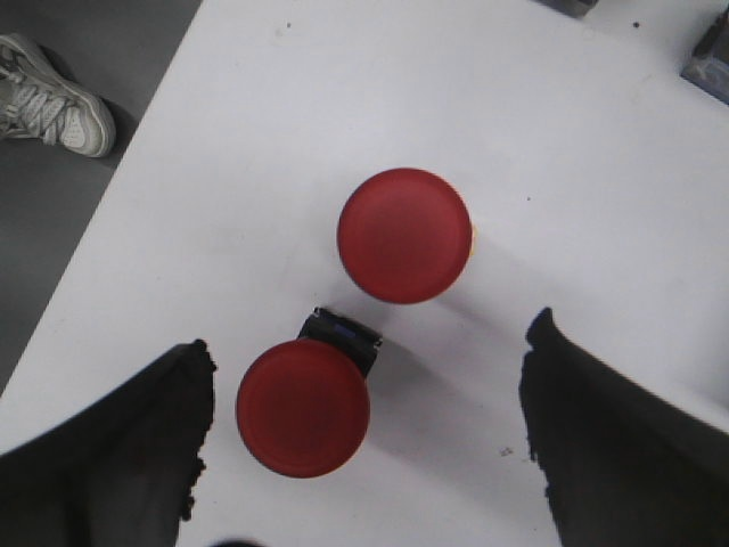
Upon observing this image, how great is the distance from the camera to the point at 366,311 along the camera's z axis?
0.759 feet

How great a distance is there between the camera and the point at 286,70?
23.5cm

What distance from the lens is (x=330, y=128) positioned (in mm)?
233

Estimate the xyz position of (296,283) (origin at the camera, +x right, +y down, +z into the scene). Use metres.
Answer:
(-0.029, 0.015, 0.233)

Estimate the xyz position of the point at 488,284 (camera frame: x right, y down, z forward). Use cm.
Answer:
(5.0, 1.5, 22.8)

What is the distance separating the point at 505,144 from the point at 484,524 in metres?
0.15

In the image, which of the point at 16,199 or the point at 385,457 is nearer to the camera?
the point at 385,457

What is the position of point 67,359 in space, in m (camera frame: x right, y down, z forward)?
(-0.126, 0.047, 0.239)

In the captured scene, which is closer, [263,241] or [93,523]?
[93,523]

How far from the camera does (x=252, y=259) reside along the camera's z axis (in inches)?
9.24

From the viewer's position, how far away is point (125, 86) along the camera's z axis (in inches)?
40.28

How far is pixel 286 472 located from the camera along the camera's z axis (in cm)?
15.6

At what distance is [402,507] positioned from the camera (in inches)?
9.05

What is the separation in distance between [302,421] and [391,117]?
130 mm

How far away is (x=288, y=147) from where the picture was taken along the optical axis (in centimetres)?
23.4

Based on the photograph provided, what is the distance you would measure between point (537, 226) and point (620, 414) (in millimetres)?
150

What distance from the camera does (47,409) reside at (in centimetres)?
23.9

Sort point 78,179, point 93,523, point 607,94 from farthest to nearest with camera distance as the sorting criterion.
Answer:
1. point 78,179
2. point 607,94
3. point 93,523

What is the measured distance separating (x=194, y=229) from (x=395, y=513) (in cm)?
14.4

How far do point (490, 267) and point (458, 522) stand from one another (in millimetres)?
104

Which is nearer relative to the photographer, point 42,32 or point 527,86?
point 527,86

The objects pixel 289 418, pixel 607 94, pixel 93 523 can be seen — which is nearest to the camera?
pixel 93 523

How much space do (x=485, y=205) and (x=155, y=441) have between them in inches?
6.55
